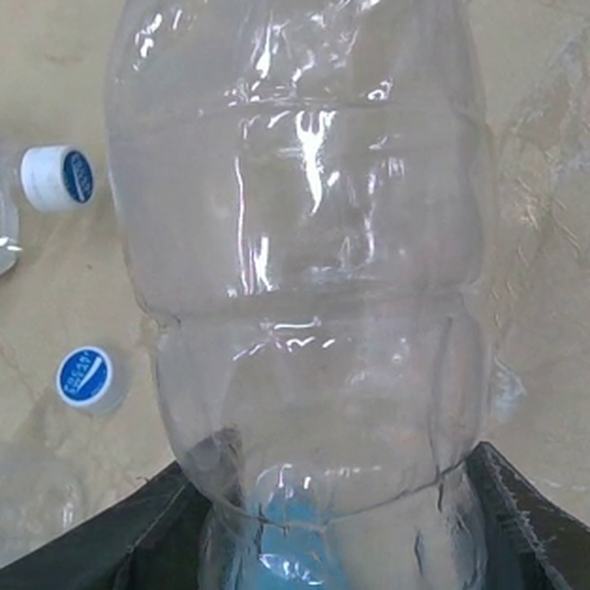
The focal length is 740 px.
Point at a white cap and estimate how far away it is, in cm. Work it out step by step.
Pixel: (55, 171)
Edges: (21, 179), (93, 179)
Size in the image = 93 − 21 = 72 px
Physical size ≈ 3.1 cm
Distance = focal length × physical size / size in the image = 740 × 3.1 / 72 = 31.9 cm
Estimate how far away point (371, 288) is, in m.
0.09
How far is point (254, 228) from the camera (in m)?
0.09
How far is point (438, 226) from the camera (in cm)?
9.1
